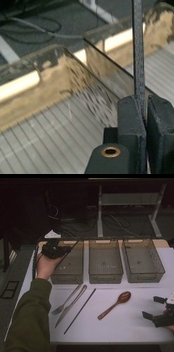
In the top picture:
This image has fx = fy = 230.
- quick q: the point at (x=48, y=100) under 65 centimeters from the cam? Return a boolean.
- True
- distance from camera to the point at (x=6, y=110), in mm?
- The point at (x=6, y=110) lies at roughly 291 millimeters from the camera.
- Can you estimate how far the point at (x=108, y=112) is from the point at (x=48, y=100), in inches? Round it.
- A straight line from the point at (x=48, y=100) to the point at (x=108, y=112) would be 4 inches long.
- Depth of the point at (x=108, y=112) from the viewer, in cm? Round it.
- Measured from the camera, the point at (x=108, y=112) is 26 centimeters away.
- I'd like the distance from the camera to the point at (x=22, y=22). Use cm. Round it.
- Measured from the camera, the point at (x=22, y=22) is 174 centimeters away.
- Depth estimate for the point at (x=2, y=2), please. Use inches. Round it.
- In this image, the depth of the point at (x=2, y=2) is roughly 73 inches.
